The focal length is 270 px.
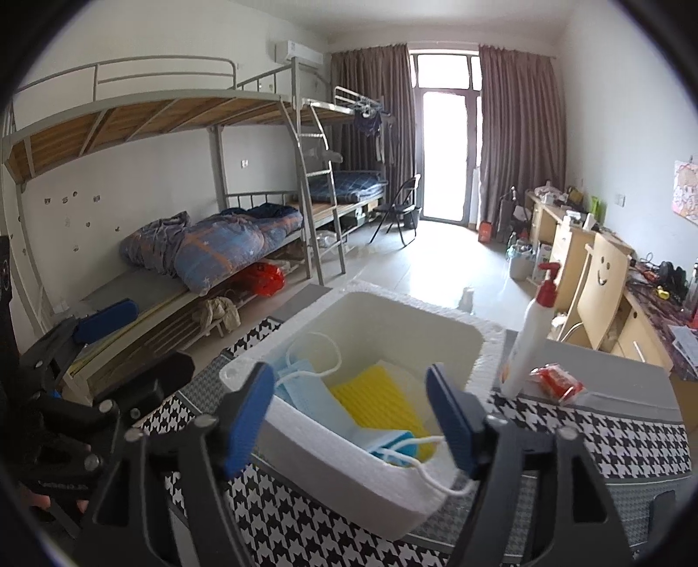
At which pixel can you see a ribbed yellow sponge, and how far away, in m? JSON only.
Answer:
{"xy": [380, 401], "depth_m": 0.235}

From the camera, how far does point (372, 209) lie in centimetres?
318.5

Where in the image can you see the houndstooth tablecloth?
[611,441]

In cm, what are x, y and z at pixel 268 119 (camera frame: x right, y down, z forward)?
(-81.0, -176.7, 213.6)

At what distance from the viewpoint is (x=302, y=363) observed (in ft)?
0.701

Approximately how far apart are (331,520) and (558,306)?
191.5cm

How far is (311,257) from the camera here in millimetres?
2238

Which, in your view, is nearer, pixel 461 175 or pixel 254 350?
pixel 254 350

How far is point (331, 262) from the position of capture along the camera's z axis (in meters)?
2.504

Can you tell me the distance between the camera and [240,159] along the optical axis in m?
2.316

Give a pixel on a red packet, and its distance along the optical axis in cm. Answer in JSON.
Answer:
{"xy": [556, 382], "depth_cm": 29.8}

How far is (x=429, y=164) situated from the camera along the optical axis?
3296mm

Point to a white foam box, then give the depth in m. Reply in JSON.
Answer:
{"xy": [332, 462], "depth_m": 0.120}

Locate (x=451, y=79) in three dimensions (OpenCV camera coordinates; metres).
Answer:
(1.370, -2.959, 2.522)

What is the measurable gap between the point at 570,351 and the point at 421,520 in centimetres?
46.5

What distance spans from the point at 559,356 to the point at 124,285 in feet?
6.880

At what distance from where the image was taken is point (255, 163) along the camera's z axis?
98.54 inches

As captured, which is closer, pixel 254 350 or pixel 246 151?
pixel 254 350

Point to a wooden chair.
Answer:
(604, 292)

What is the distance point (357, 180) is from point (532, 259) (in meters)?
2.347

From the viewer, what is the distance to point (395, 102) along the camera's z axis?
2862 mm

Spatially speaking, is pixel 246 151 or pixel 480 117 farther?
pixel 480 117
